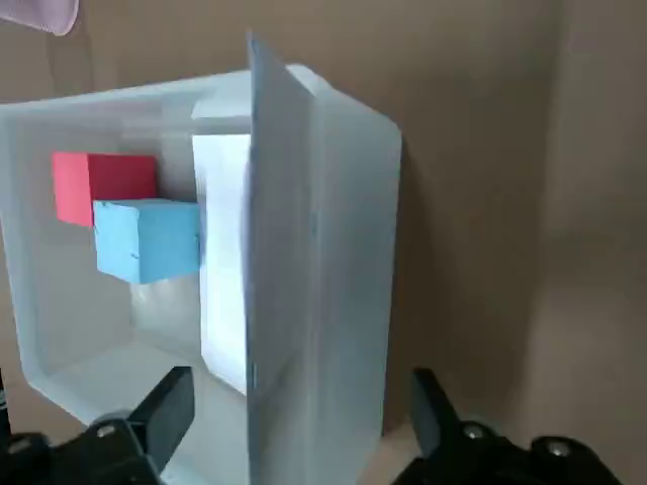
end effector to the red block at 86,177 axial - 168 mm
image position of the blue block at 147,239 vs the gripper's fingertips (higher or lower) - Higher
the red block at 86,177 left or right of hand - Left
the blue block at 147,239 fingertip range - 195 mm
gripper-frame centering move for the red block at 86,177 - Left: 188 mm; up: 87 mm
